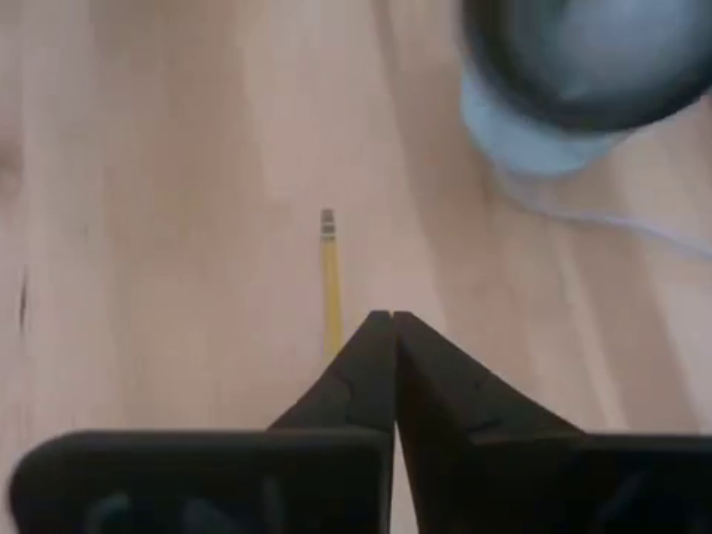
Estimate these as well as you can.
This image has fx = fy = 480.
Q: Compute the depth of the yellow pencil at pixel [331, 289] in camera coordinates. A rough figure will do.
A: Roughly 28cm.
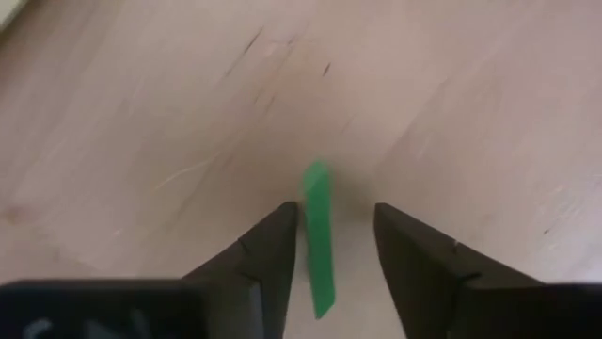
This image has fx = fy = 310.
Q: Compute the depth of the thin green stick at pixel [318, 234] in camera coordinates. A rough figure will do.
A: Roughly 10cm.
